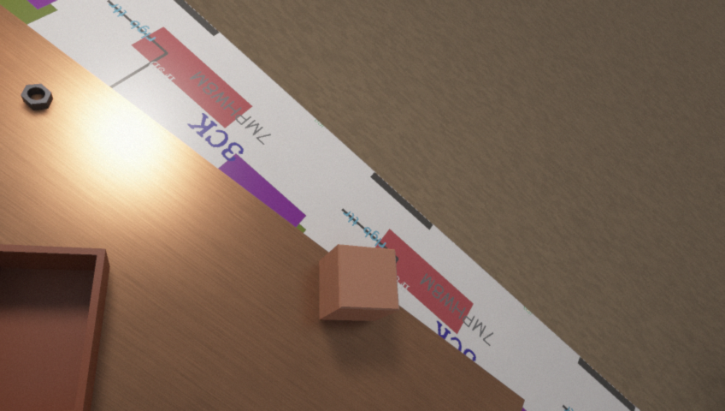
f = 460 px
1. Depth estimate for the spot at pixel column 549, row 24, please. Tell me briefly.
Depth: 2.282 m.
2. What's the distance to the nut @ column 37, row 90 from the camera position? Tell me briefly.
Close to 0.334 m.
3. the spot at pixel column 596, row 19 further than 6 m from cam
no
